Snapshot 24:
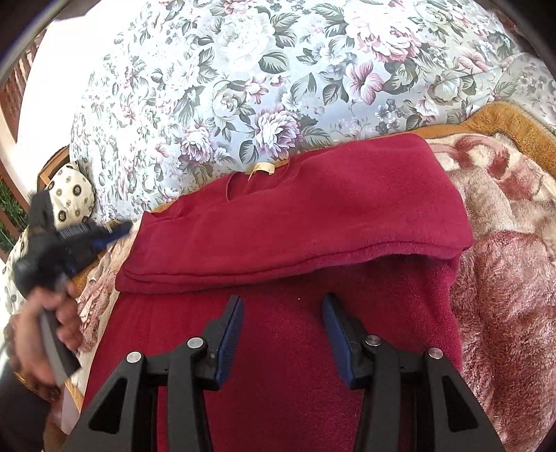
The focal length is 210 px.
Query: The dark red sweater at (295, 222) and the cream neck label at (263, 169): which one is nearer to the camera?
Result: dark red sweater
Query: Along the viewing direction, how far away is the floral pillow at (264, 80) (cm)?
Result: 27.7
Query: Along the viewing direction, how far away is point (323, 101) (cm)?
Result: 26.4
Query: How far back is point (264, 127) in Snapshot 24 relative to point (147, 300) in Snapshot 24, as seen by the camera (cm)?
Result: 12.2
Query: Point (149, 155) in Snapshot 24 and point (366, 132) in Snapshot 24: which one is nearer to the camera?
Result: point (366, 132) in Snapshot 24
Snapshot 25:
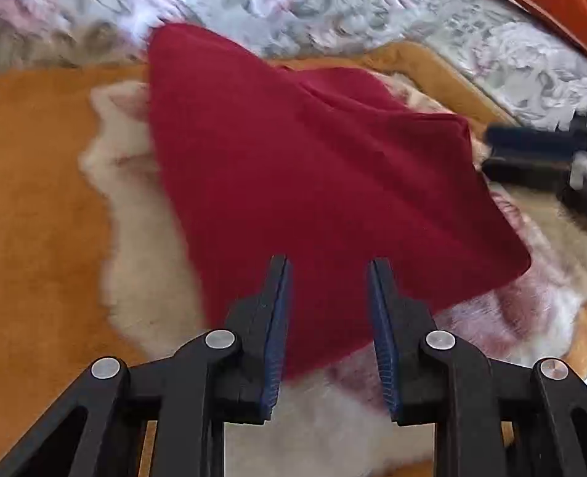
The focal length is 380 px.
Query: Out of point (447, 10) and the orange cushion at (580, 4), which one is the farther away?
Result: point (447, 10)
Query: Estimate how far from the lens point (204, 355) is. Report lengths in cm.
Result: 7.7
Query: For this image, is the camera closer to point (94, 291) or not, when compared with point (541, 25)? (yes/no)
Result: Yes
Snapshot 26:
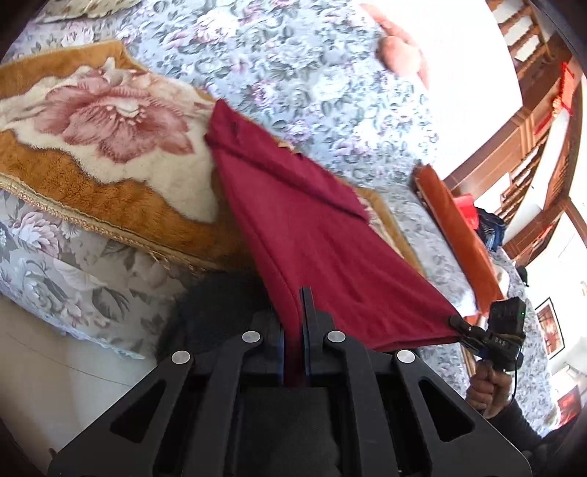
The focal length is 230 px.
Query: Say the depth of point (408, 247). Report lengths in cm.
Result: 59.8
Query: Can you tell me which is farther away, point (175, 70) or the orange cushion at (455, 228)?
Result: orange cushion at (455, 228)
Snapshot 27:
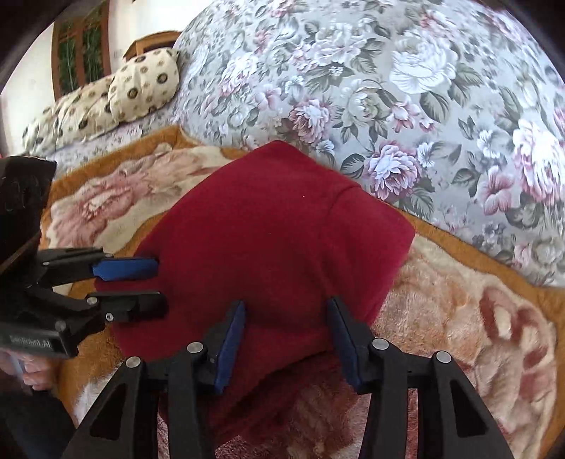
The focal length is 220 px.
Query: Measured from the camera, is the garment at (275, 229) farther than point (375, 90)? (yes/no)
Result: No
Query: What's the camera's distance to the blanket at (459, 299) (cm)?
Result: 14.7
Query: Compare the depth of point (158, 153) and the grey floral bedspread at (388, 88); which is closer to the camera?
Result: grey floral bedspread at (388, 88)
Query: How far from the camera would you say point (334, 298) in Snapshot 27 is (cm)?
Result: 11.1
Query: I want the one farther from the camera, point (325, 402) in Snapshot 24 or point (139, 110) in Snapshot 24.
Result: point (139, 110) in Snapshot 24
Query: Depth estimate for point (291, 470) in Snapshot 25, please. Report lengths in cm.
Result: 15.1
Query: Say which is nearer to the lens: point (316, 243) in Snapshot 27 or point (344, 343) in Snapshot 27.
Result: point (344, 343) in Snapshot 27
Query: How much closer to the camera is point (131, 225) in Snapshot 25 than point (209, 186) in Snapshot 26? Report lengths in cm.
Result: 4.9
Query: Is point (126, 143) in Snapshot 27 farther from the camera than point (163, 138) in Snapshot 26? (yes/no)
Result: Yes
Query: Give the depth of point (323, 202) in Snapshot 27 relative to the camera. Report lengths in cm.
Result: 16.7
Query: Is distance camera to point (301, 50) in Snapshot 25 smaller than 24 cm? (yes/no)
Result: No
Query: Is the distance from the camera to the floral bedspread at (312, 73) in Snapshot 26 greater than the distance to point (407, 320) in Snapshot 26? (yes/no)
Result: Yes
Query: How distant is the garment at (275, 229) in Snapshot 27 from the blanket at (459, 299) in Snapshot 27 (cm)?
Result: 17.4
